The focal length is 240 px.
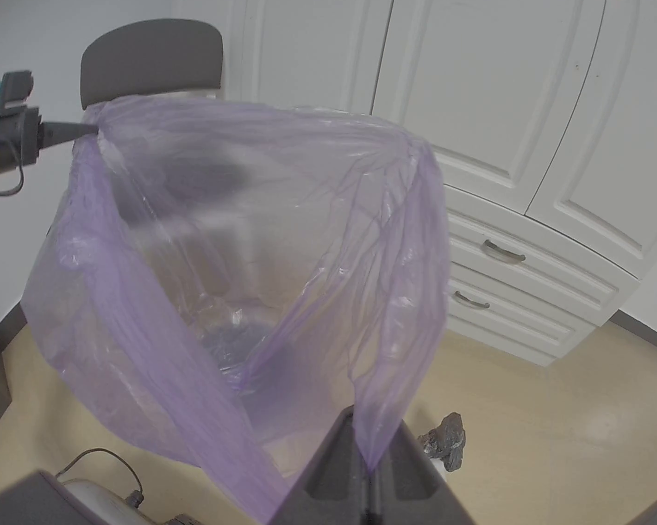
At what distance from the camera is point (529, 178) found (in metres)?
0.383

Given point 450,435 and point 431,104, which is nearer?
point 450,435

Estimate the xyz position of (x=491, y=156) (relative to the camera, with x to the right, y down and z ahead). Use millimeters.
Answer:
(327, -229, 406)

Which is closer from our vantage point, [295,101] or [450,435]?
[450,435]

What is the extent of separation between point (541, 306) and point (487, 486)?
493 millimetres

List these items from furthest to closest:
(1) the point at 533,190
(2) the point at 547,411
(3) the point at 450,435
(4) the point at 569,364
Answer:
(4) the point at 569,364
(2) the point at 547,411
(1) the point at 533,190
(3) the point at 450,435

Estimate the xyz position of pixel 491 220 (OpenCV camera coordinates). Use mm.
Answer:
(364, -102, 464)

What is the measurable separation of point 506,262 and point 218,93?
952 mm

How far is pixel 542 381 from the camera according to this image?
0.542 m

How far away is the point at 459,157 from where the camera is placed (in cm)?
44.4

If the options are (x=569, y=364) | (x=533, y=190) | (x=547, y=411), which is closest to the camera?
(x=533, y=190)

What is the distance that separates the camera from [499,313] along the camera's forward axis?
22.59 inches

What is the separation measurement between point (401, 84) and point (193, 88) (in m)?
0.540

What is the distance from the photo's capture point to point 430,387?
55.6cm

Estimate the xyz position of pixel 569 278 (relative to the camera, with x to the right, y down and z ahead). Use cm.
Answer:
(58.8, 2.7, 41.1)

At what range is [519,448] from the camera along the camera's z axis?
395 millimetres

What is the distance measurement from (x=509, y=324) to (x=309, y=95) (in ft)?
2.735

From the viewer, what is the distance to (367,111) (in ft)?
1.601

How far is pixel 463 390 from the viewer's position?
54.5 cm

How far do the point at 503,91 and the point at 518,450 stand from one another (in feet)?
2.794

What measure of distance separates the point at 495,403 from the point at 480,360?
0.488ft

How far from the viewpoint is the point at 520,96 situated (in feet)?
1.040
